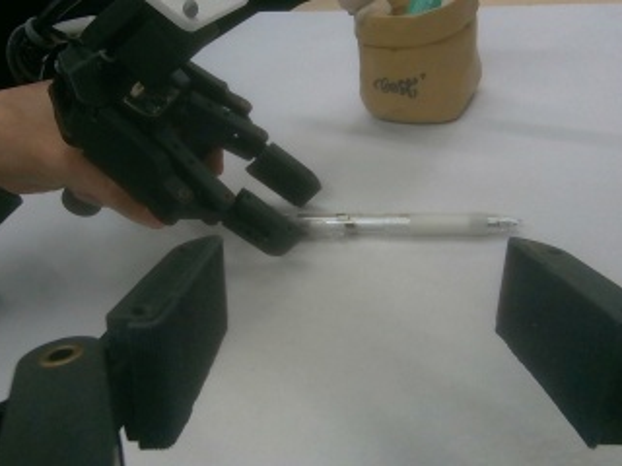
1. Estimate how far from the lens the point at (568, 323) is.
(A) 7.5 centimeters
(B) 25.0 centimeters
(C) 13.7 centimeters
A
2. How far does the point at (152, 90) lie from the point of view of this shot?
(A) 20.4 centimeters
(B) 37.0 centimeters
A
3. Determine whether the point at (368, 222) is located at a distance greater than 51 centimeters from the camera.
(A) No
(B) Yes
A
4. What is the true 3D distance from the point at (20, 166) to the point at (368, 222)?
(A) 18.3 centimeters
(B) 27.7 centimeters
(C) 41.9 centimeters
A
